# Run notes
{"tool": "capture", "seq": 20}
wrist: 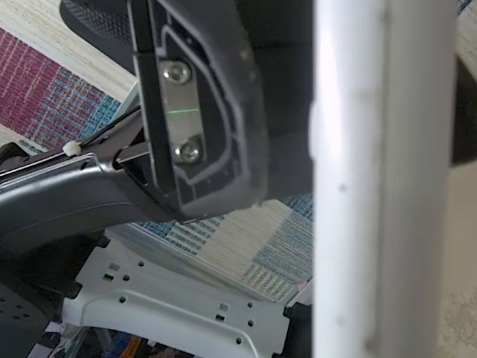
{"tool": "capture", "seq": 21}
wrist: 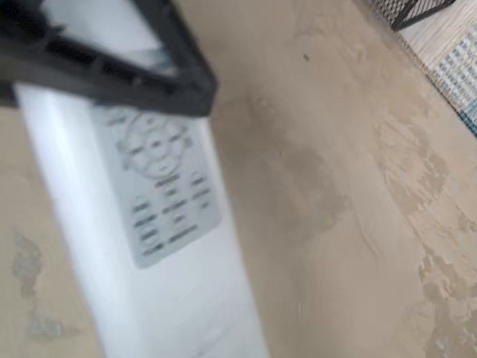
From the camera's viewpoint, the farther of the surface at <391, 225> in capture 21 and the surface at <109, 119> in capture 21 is the surface at <391, 225> in capture 21.
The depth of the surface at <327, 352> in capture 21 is 355 mm.
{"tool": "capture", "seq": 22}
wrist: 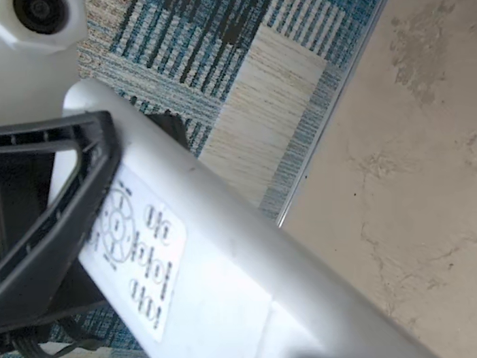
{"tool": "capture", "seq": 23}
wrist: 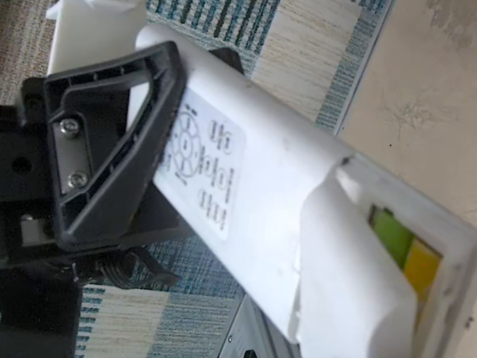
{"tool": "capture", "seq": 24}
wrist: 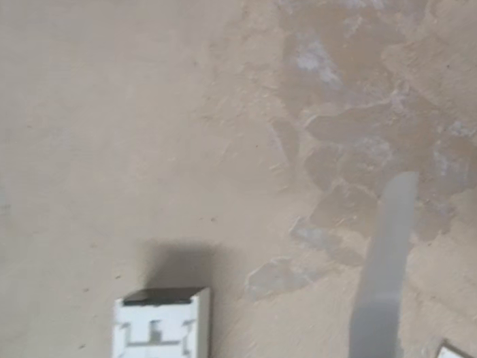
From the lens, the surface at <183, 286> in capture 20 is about 476 mm away.
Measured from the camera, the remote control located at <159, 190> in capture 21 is 158 mm away.
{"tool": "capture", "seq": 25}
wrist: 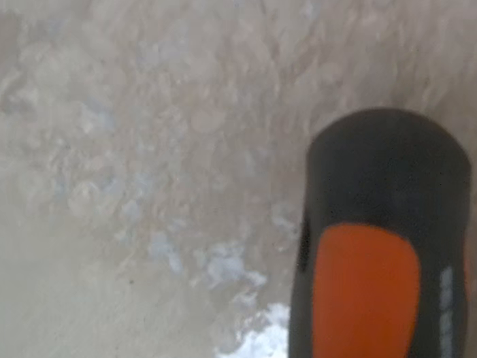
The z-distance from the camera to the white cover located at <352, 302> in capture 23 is 79 mm.
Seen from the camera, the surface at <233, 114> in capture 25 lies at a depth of 98 mm.
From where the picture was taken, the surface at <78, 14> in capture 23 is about 241 mm away.
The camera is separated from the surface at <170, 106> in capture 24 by 212 mm.
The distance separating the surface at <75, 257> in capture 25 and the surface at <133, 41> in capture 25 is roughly 50 mm.
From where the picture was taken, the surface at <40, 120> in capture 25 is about 118 mm away.
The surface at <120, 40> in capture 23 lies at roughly 252 mm from the camera.
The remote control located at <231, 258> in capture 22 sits 112 mm from the camera.
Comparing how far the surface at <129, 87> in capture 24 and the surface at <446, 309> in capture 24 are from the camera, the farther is the surface at <129, 87> in capture 24.
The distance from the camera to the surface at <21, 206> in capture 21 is 343 mm.
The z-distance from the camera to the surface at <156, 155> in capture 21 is 157 mm.
